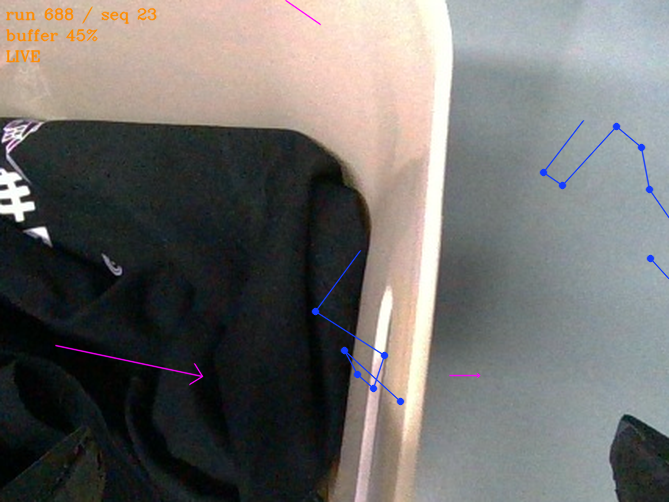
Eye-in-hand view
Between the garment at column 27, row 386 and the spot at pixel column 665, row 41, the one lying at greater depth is the spot at pixel column 665, row 41.
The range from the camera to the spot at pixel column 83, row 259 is 31.5cm.
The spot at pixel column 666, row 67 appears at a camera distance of 38.2cm.
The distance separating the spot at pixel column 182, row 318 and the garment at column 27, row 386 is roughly 7.5cm.
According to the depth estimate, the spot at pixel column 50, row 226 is 31.7cm from the camera.
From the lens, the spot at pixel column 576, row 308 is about 35.9cm away.
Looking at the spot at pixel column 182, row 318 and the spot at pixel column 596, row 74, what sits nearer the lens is the spot at pixel column 182, row 318.
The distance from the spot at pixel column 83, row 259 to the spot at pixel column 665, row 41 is 35.3cm.
